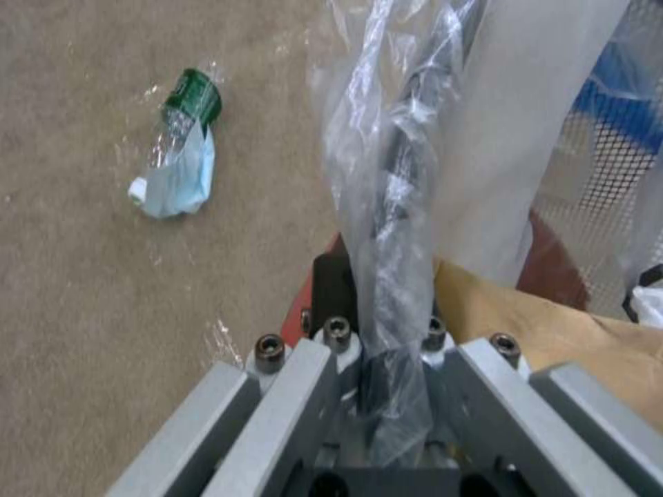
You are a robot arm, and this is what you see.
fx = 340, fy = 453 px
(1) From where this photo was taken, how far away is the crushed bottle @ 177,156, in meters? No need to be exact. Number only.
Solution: 0.38
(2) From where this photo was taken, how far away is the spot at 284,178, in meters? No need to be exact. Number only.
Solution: 0.50
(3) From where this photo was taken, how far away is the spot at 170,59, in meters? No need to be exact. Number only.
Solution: 0.52
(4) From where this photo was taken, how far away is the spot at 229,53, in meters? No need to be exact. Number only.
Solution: 0.55
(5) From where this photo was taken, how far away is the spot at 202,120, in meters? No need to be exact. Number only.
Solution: 0.44
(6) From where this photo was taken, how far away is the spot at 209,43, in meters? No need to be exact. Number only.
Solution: 0.54
